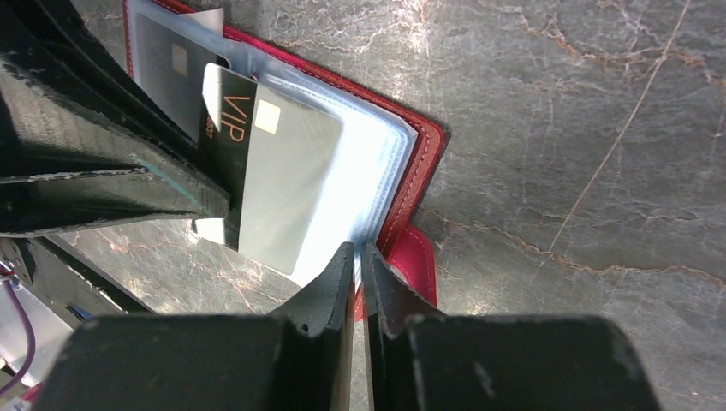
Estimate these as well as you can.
Can you tell how far point x=180, y=150 is from the camera?

149 mm

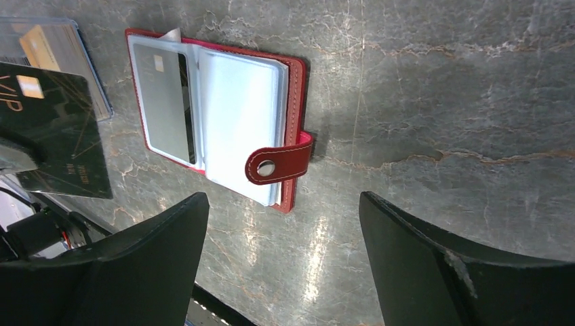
Can you tell how far point x=420, y=298 is from the camera?

84 mm

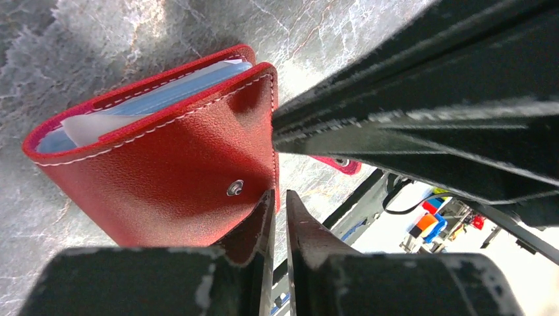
Can you tell how far point x=364, y=122 is from the camera?

71 mm

